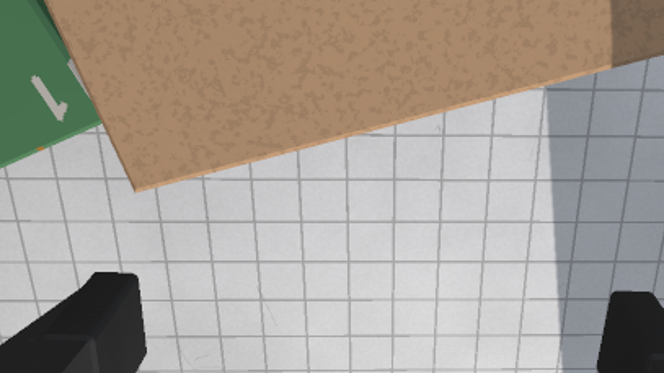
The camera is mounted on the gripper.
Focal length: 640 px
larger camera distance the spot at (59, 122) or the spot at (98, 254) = spot at (98, 254)
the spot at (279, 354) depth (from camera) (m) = 0.169
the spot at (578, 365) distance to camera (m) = 0.164
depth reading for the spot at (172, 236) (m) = 0.156
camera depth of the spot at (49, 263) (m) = 0.162
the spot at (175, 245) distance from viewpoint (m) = 0.157
